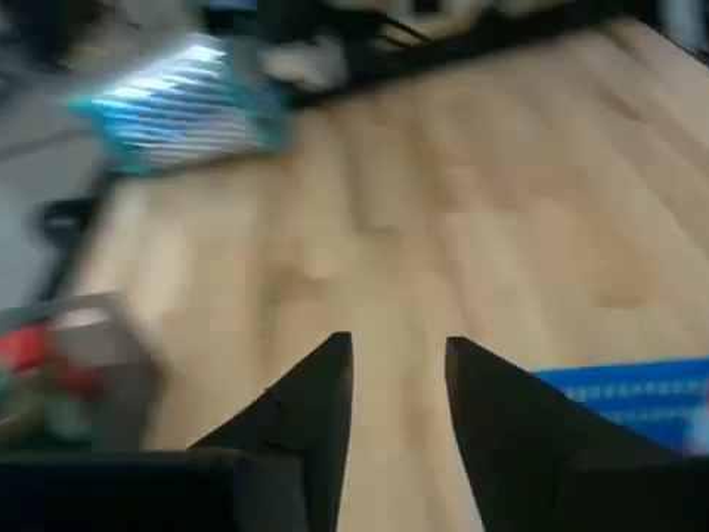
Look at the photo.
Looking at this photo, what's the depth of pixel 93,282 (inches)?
20.0in
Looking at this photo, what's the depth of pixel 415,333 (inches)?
14.6in
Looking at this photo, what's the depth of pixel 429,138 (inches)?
21.4in
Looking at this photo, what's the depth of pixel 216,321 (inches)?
16.9in
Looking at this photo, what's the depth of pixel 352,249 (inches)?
17.7in
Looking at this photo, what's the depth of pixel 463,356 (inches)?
3.7in
